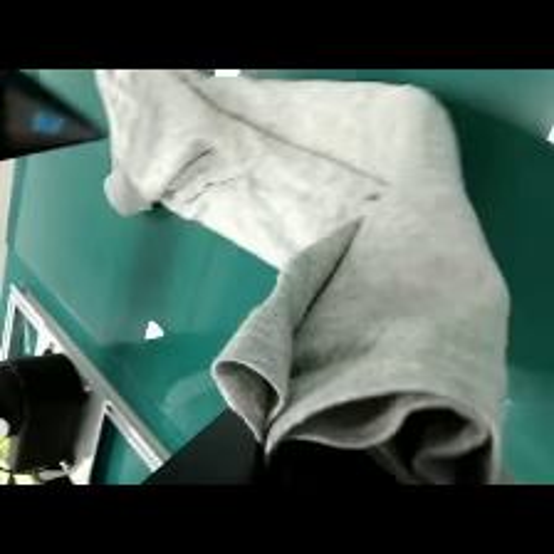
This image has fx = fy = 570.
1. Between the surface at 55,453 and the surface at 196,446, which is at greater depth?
The surface at 55,453.
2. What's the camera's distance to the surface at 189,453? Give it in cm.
Approx. 14 cm.
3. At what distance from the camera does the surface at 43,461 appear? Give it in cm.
Approx. 66 cm.
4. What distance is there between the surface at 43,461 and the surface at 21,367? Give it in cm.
Approx. 11 cm.
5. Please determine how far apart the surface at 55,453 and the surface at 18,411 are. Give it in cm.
Approx. 8 cm.
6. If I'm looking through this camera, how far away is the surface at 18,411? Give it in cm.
Approx. 62 cm.
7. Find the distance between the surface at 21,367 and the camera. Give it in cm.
Approx. 64 cm.
